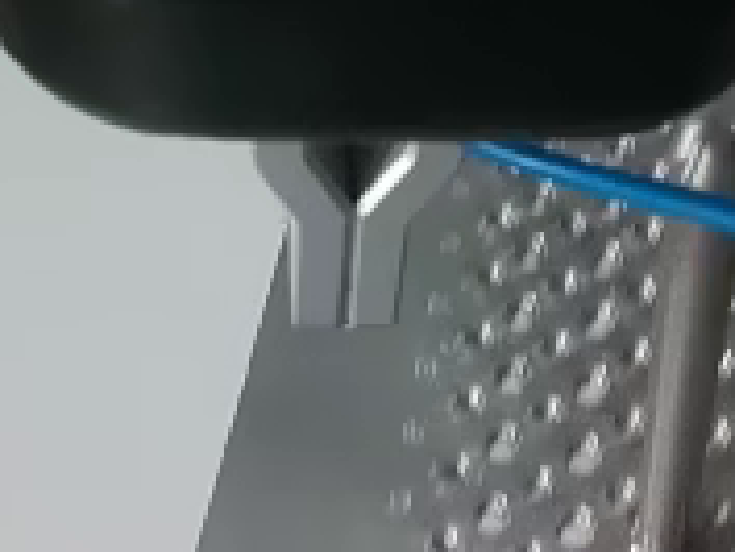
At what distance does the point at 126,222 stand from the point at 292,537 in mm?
122

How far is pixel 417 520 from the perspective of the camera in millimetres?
320

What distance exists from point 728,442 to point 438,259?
3.58 inches

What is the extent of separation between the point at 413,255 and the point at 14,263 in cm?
12.6

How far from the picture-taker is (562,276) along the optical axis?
35.3cm

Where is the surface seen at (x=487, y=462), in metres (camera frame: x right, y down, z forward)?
(0.030, 0.047, 0.326)

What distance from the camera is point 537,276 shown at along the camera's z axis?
0.354m

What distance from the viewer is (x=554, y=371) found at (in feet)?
1.109

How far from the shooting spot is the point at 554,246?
1.177 feet

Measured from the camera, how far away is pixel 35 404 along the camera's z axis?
35.8cm

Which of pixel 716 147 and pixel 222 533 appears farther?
pixel 222 533

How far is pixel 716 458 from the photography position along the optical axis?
0.320 m

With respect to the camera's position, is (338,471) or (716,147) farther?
(338,471)

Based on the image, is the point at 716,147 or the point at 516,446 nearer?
the point at 716,147

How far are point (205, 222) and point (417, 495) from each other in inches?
4.48

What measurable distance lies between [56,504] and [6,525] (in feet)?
0.048

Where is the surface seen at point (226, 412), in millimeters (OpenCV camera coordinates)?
(-39, 38, 347)

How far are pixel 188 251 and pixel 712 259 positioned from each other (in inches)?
8.24

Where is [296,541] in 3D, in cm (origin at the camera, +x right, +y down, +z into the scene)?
(-1.8, 6.7, 32.0)

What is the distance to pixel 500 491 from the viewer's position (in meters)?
0.321

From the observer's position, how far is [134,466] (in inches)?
13.47
